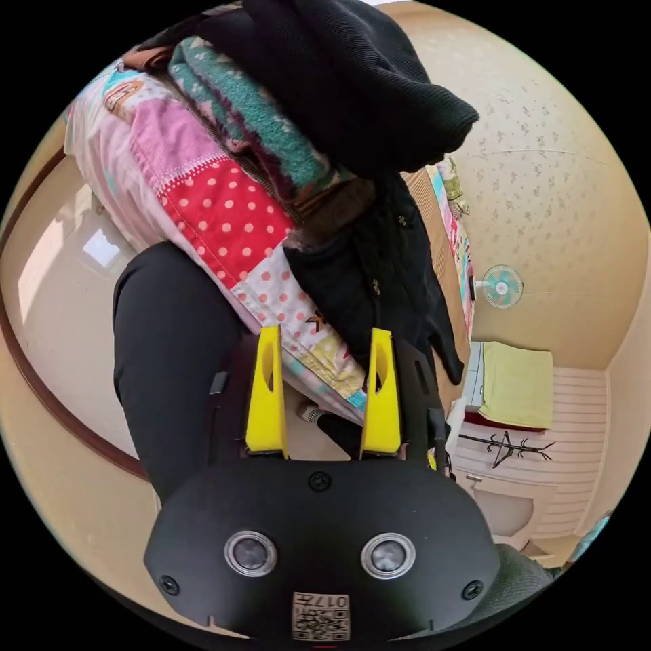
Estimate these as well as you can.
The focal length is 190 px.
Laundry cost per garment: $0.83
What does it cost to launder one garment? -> It costs $0.83 per garment.
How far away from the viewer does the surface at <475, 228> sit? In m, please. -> 1.319 meters
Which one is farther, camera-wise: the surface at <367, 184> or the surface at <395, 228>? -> The surface at <395, 228>
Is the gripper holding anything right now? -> No, nothing appears to be held between its fingers.
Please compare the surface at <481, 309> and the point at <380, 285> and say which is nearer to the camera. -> The point at <380, 285>
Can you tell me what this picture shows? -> A fisheye view from a black gripper with yellow fingers shows clothes piled on a colorful patchwork-patterned bed, with a fan and a coat stand elsewhere in the room.
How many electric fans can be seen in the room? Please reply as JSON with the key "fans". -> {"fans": 1}
